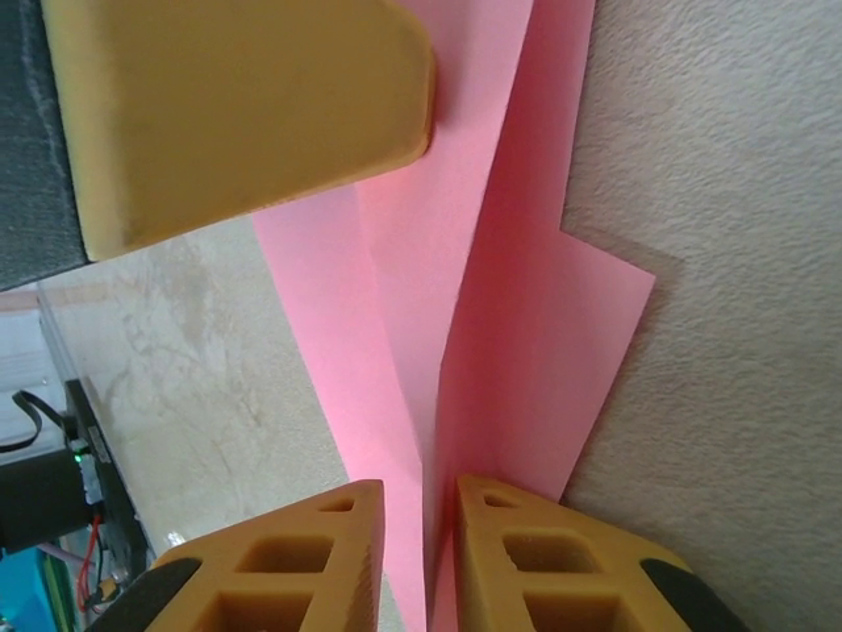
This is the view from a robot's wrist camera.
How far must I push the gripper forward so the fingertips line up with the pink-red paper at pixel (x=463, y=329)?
About 1.0 cm

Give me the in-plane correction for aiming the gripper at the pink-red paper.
Right 0.7 cm, then up 3.0 cm

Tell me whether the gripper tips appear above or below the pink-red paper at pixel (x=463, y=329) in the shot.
Below

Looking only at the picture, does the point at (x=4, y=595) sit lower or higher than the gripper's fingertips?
Lower

